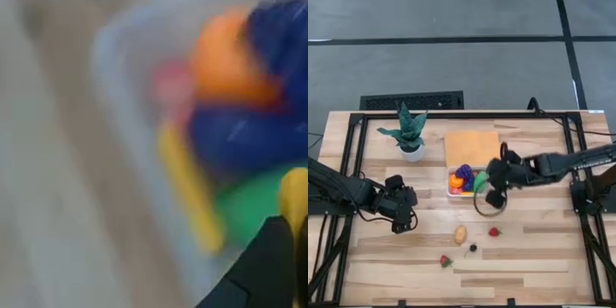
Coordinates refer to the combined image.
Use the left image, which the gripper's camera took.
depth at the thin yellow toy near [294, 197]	114 millimetres
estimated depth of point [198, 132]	221 millimetres
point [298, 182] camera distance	117 millimetres
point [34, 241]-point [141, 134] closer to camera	Point [141, 134]
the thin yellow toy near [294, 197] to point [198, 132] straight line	110 millimetres
